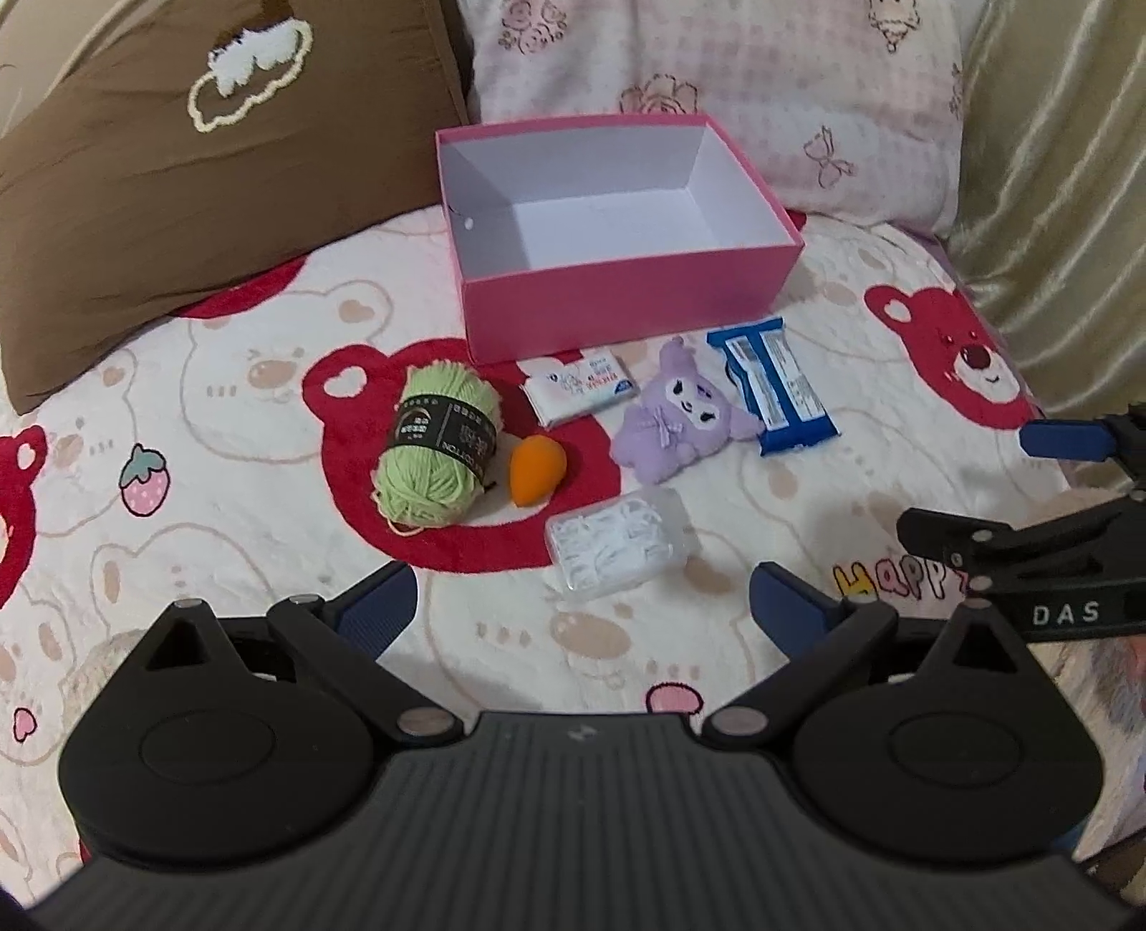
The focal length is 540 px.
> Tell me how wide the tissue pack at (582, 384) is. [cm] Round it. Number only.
5
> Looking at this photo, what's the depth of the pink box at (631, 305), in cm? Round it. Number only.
43
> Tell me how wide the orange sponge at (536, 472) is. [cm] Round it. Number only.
4
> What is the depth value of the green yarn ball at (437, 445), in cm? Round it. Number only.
34
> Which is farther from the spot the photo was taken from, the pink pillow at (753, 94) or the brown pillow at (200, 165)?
pink pillow
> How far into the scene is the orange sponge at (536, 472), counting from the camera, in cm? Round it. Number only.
38
